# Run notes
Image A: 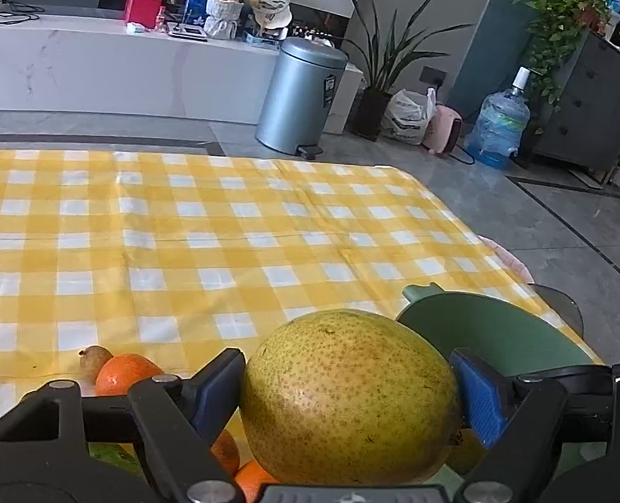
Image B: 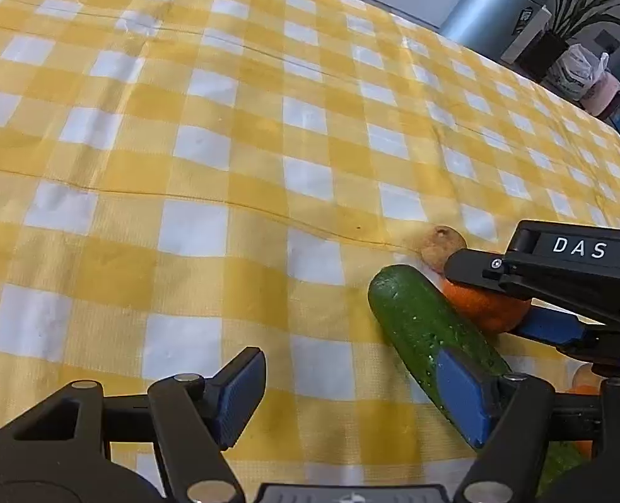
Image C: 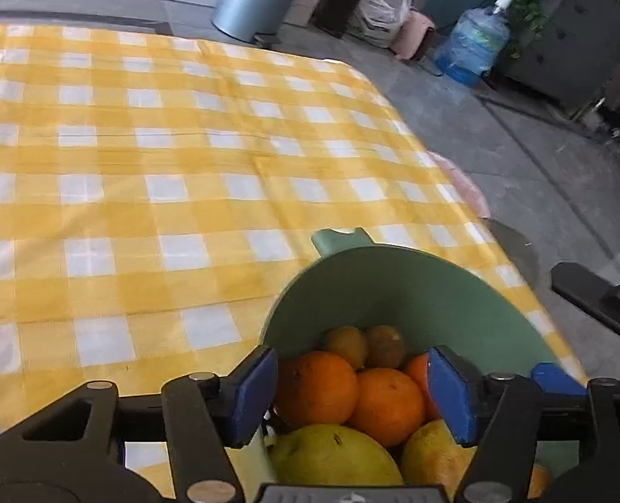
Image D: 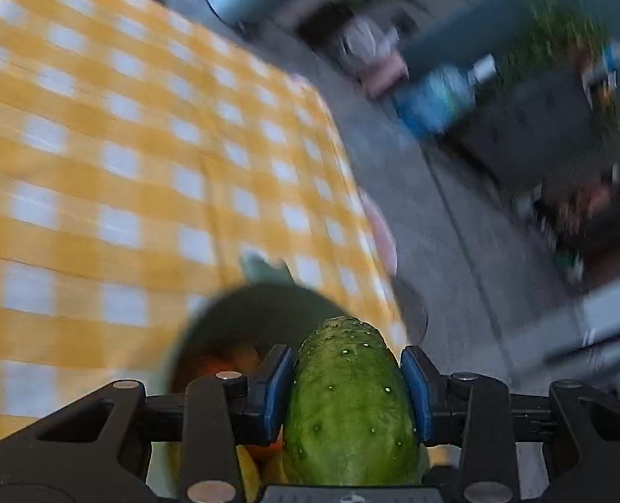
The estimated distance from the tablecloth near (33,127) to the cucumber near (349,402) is 28.1 cm.
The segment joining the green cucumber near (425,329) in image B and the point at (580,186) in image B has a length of 32.9 cm.
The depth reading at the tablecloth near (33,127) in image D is 26.9 cm.
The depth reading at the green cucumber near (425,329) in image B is 20.1 cm.
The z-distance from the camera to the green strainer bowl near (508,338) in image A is 35.5 cm.
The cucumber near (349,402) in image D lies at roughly 10.3 cm from the camera.
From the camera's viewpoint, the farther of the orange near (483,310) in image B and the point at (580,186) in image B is the point at (580,186) in image B.
